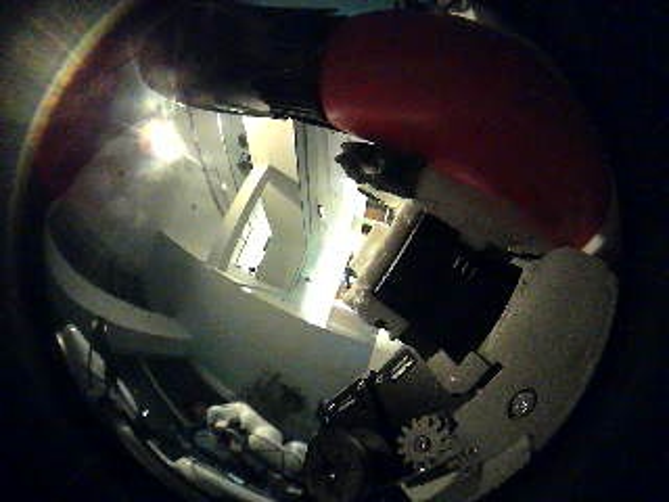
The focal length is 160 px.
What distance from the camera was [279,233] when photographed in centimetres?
487.3

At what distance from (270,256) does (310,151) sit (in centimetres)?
310.4

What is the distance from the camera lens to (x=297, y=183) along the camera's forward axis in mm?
3474

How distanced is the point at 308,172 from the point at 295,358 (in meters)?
3.807

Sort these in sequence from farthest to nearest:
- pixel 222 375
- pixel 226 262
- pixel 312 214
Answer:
pixel 312 214, pixel 226 262, pixel 222 375

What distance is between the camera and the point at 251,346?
6.470 ft

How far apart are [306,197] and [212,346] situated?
3742mm

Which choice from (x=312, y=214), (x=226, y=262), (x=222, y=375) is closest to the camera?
(x=222, y=375)

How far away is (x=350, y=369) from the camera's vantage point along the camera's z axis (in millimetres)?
1821

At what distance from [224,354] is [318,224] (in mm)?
4091

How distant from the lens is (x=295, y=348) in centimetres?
196.6

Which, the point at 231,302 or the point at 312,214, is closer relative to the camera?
the point at 231,302

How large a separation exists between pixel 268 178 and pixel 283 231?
1.697 metres

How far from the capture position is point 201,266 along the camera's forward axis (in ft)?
8.230

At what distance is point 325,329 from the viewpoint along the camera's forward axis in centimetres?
205.5

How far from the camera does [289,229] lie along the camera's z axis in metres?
4.562

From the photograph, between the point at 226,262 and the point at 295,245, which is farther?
the point at 295,245

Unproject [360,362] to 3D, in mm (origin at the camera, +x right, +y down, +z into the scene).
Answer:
(377, 1564, 1844)

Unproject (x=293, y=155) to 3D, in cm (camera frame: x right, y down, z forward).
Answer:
(-83.8, -196.9, 307.3)

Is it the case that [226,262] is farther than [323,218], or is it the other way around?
[323,218]

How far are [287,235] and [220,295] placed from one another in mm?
2811

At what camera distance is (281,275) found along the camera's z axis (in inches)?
171.32

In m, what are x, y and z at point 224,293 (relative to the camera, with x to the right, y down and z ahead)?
(-1.823, 0.783, 2.307)
